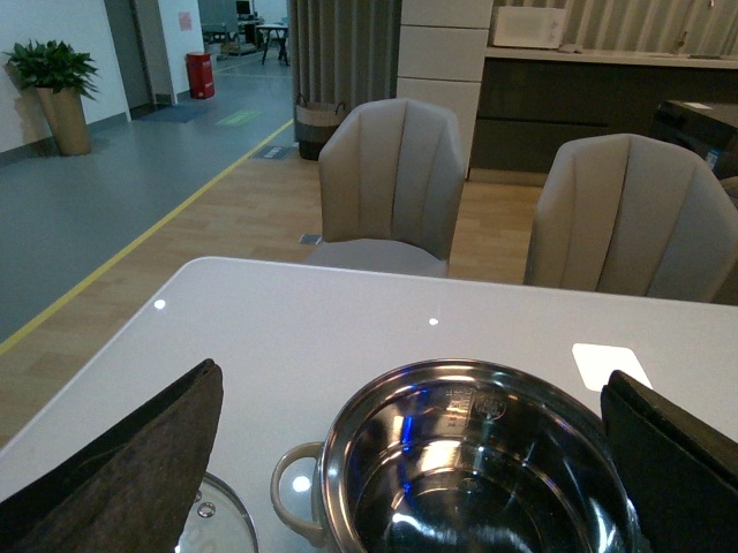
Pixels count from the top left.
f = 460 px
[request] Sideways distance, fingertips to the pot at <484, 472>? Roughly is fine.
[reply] Right 102 mm.
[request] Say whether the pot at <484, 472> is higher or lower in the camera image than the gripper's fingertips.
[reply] Lower.
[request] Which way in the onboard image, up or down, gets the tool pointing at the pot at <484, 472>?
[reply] Down.
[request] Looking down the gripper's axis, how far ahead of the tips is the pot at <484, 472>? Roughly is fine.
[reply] Approx. 208 mm.
